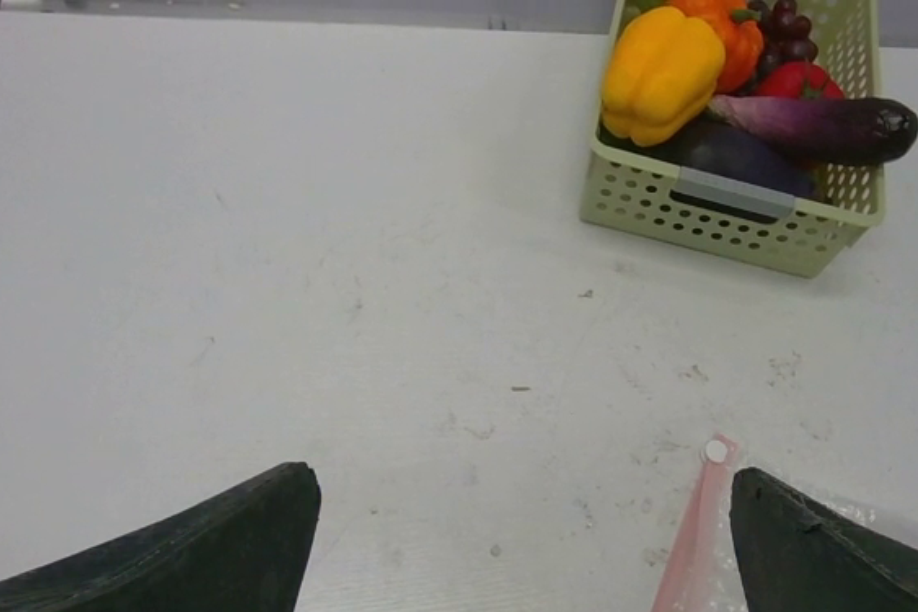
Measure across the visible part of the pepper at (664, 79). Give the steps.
Real size ≈ 7.6 cm
Edges: (609, 58), (711, 97)
Apparent size = √((711 − 609)² + (97 − 58)²) = 109 px
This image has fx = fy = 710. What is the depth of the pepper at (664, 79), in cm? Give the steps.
Depth = focal length × real size ÷ apparent size = 710 × 7.6 ÷ 109 = 49.5 cm
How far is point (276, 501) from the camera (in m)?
0.127
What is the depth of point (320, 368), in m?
0.457
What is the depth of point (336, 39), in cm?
58.6
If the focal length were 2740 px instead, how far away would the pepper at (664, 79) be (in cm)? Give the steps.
Depth = focal length × real size ÷ apparent size = 2740 × 7.6 ÷ 109 = 191.0 cm
